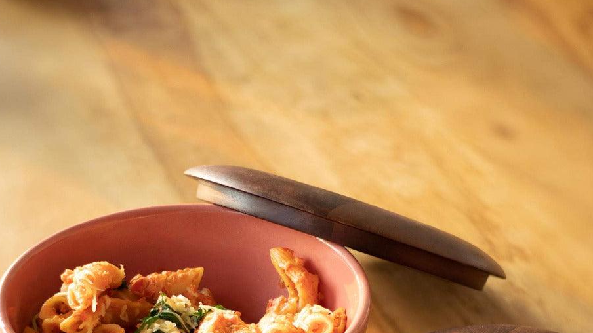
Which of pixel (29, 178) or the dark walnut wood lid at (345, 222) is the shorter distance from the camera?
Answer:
The dark walnut wood lid at (345, 222)
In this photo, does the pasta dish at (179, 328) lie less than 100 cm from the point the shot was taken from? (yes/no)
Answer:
Yes
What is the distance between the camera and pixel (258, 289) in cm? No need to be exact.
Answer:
Approx. 75 cm
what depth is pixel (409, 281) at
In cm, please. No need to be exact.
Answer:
Approx. 83 cm
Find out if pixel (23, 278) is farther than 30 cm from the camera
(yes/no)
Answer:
Yes
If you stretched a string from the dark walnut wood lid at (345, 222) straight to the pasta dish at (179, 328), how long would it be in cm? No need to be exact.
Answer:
Approx. 9 cm
